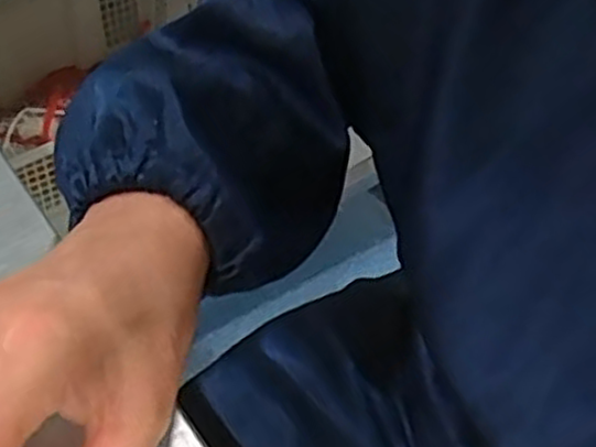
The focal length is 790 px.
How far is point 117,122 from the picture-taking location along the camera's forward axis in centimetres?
27.7

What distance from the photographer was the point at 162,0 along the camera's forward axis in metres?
1.346

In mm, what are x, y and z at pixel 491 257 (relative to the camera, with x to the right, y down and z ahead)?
(56, 10, 255)

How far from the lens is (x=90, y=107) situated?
0.951 ft

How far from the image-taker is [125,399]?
23.0cm

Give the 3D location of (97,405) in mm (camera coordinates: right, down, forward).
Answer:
(-59, 53, 226)

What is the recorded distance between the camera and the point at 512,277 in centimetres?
25.0

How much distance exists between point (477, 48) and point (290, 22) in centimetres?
13.1

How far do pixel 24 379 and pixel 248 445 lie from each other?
0.257 metres

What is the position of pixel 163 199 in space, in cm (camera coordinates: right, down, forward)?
(-4.7, -0.8, 27.1)

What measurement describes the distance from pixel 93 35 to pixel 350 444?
108.6 centimetres

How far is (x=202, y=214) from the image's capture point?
0.883 ft

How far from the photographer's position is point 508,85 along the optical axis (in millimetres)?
218

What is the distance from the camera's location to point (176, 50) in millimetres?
343

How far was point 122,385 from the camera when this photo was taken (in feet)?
0.753
